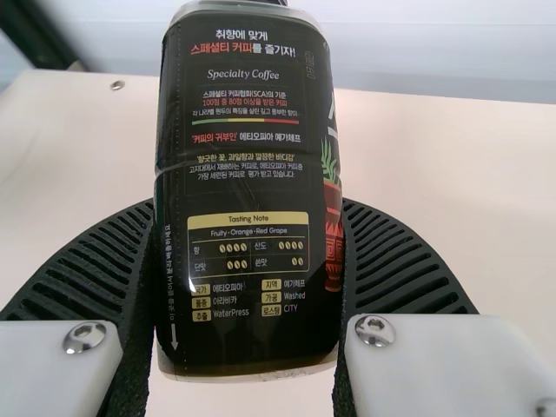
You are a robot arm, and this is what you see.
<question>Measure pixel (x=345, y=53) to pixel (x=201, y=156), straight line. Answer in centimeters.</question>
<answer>30.2 cm.</answer>
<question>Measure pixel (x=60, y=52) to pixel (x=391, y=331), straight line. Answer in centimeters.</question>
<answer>53.5 cm.</answer>
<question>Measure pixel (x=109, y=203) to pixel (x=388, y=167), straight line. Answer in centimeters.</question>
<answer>24.0 cm.</answer>
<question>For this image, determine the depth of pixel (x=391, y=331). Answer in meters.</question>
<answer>0.063 m.</answer>
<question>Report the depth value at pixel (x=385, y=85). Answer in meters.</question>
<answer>0.353 m.</answer>
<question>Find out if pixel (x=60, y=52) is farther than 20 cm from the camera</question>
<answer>Yes.</answer>
